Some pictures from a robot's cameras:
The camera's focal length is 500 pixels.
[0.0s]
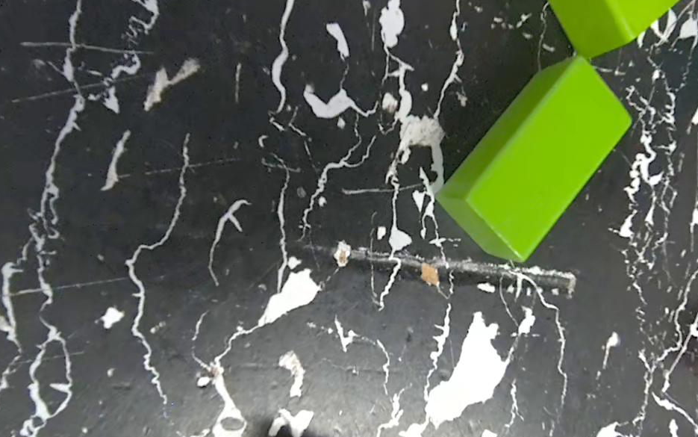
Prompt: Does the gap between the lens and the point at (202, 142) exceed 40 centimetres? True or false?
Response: False.

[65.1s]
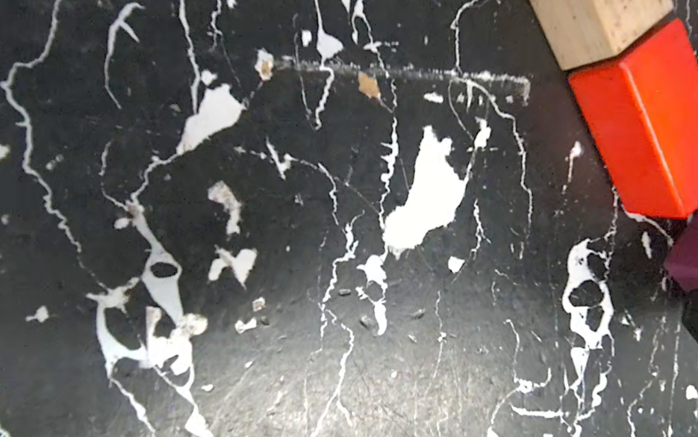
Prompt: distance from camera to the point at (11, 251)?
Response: 14.8 centimetres.

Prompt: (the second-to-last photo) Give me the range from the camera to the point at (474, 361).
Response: 18.4 centimetres.

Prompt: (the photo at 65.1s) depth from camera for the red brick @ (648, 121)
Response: 15.9 centimetres.

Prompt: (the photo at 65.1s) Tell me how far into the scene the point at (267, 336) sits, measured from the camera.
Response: 16.5 centimetres.

